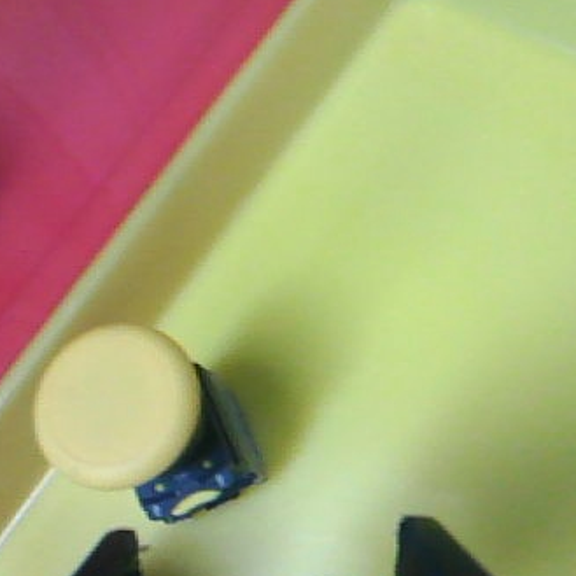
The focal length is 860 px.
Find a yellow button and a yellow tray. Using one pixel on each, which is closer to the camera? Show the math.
Yellow button: at (118, 403), depth ≈ 19.3 cm
Yellow tray: at (487, 237), depth ≈ 26.3 cm
Comparison: 19.3 < 26.3
Answer: yellow button
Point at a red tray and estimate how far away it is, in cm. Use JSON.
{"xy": [9, 95], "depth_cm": 31.8}
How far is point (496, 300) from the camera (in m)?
0.257
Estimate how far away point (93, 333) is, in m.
0.200
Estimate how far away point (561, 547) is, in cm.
23.4
